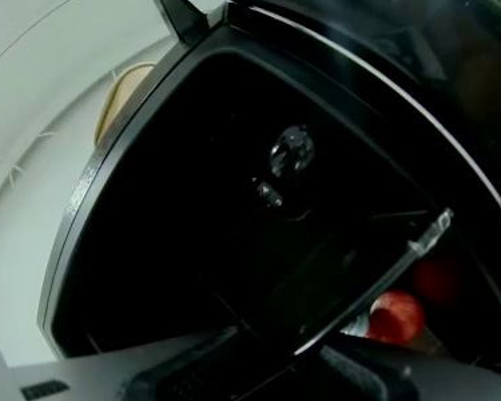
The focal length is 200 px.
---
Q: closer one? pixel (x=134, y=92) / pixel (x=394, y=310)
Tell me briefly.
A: Of pixel (x=134, y=92) and pixel (x=394, y=310), nearest the camera position is pixel (x=134, y=92).
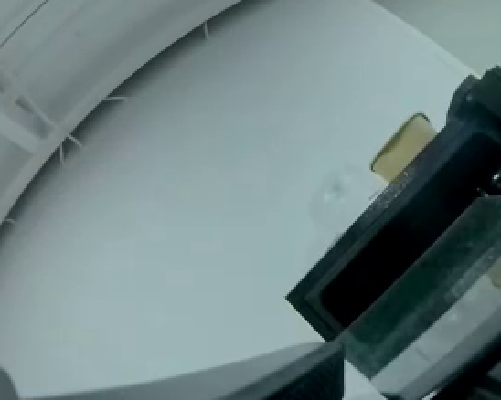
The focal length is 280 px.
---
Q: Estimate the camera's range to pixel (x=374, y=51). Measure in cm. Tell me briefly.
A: The z-distance from the camera to pixel (x=374, y=51) is 131.3 cm.
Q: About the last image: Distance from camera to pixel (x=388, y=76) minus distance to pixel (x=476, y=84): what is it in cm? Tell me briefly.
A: The extra depth of pixel (x=388, y=76) over pixel (x=476, y=84) is 101.6 cm.
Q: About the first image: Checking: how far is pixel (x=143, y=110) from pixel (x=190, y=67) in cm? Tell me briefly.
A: As the crow flies, pixel (x=143, y=110) to pixel (x=190, y=67) is 3.8 cm.
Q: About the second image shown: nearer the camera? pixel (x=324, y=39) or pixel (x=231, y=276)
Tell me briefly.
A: Comparing pixel (x=324, y=39) and pixel (x=231, y=276), the smaller distance from the camera belongs to pixel (x=231, y=276).
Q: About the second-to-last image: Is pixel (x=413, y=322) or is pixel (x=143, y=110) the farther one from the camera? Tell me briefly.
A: Comparing pixel (x=413, y=322) with pixel (x=143, y=110), the object at greater depth is pixel (x=413, y=322).
